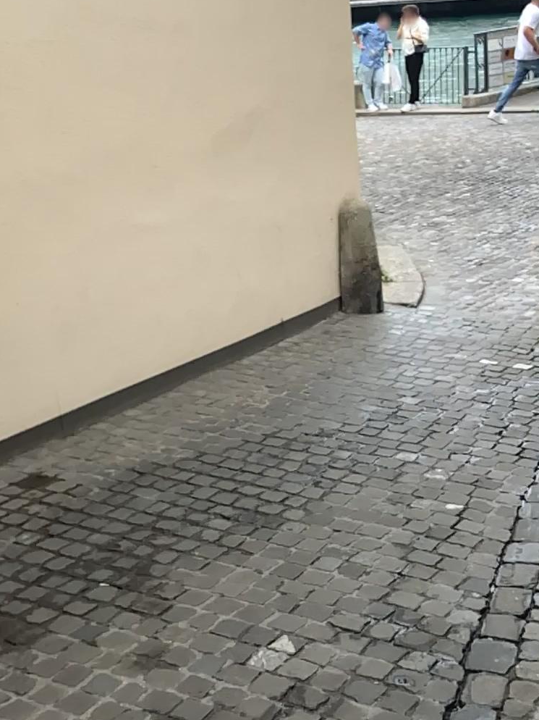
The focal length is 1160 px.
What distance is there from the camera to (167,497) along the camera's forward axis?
435 centimetres

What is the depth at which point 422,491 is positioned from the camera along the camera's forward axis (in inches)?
170

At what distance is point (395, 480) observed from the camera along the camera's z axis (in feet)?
14.5

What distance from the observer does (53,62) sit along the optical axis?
15.7ft

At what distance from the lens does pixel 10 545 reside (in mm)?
3950

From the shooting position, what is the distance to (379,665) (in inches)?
123

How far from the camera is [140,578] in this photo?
12.1ft

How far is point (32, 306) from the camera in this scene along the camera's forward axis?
16.0ft

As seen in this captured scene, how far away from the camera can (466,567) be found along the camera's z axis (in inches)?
145
